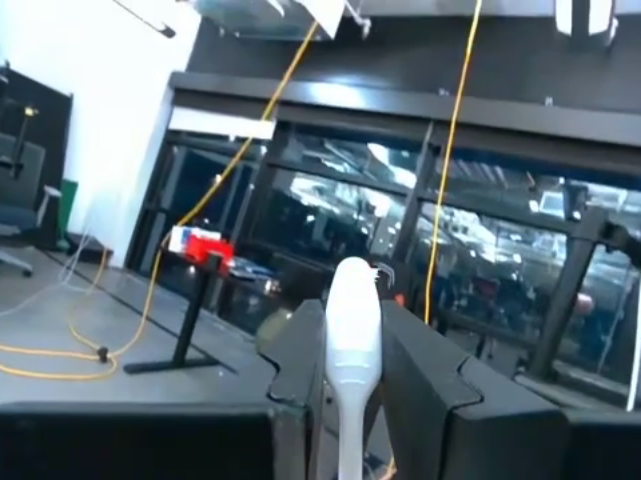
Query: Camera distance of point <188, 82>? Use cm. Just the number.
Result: 481
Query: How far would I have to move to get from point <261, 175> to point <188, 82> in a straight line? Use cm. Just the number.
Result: 151
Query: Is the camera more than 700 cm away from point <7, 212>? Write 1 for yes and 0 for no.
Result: 0
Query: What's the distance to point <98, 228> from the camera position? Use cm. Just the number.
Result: 480
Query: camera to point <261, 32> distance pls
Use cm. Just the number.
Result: 436
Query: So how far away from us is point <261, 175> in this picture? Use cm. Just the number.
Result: 432
